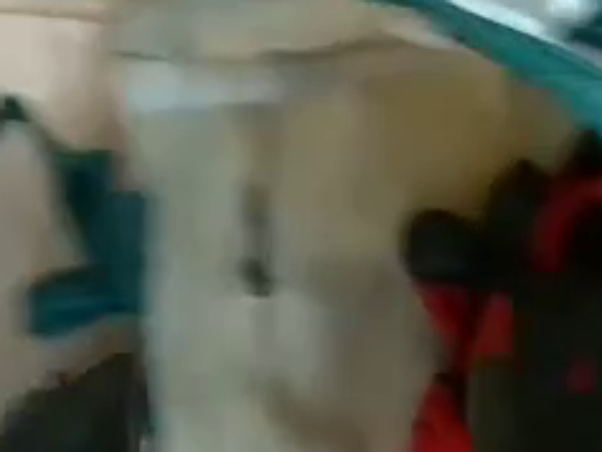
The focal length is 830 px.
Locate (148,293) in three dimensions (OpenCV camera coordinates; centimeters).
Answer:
(-3.6, 1.6, 19.3)

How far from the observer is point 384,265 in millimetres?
204

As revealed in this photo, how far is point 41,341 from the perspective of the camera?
7.98 inches

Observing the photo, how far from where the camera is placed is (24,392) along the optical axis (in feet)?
0.651

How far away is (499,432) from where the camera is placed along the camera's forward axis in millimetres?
97

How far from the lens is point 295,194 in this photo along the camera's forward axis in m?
0.201

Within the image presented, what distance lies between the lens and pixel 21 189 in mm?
207

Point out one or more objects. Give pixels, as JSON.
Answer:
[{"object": "tan wall", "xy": [250, 311]}]

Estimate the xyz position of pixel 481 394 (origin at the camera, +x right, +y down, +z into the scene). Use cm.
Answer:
(2.2, 2.1, 10.5)

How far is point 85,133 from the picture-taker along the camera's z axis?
0.715 ft

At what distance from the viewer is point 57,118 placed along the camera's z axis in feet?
0.706
